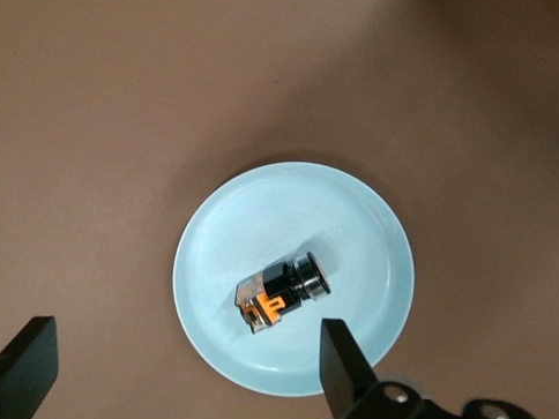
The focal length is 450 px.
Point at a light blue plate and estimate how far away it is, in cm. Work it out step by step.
Location: (284, 209)
Opposite edges: (186, 332), (399, 221)
Size in the image = √((399 − 186)² + (332 − 221)²) = 240 px
Actual size ≈ 18.5 cm
Depth = focal length × actual size ÷ size in the image = 450 × 18.5 ÷ 240 = 34.7 cm
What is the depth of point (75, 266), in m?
0.36
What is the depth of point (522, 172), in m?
0.35
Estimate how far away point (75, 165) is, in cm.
35.3
